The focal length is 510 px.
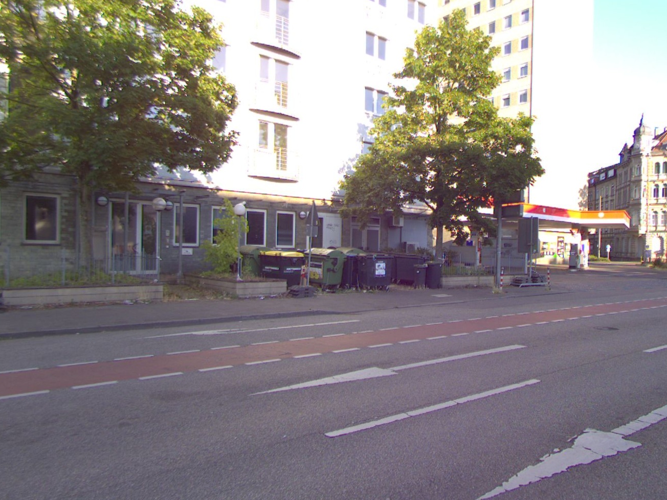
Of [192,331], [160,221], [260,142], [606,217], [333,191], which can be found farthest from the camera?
[606,217]

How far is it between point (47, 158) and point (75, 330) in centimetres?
640

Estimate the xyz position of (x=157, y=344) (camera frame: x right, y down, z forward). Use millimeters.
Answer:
(-2895, 1507, 8722)

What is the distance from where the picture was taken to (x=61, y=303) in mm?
12892

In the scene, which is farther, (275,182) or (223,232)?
(275,182)

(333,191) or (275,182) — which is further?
(333,191)

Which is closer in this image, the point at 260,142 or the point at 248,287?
the point at 248,287

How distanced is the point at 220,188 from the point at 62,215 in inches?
227

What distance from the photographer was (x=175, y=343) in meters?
8.82

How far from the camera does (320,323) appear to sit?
11.1 m

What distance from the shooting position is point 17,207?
17388 millimetres

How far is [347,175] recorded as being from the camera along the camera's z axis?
20745mm

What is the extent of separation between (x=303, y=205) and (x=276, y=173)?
7.16ft

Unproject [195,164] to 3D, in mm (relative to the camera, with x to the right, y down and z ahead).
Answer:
(-3600, -2160, 13814)

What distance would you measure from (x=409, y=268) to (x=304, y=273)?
19.3 feet

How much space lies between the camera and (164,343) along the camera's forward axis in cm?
877

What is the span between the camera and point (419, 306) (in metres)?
15.0

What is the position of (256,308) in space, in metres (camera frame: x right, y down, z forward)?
(-1.96, 1.46, 13.35)

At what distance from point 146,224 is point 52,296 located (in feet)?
23.9

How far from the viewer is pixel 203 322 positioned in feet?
38.9

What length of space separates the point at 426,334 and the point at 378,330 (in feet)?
3.83

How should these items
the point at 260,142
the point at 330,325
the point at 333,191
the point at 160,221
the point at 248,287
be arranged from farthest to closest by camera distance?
1. the point at 333,191
2. the point at 260,142
3. the point at 160,221
4. the point at 248,287
5. the point at 330,325

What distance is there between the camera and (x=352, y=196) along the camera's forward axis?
20802mm
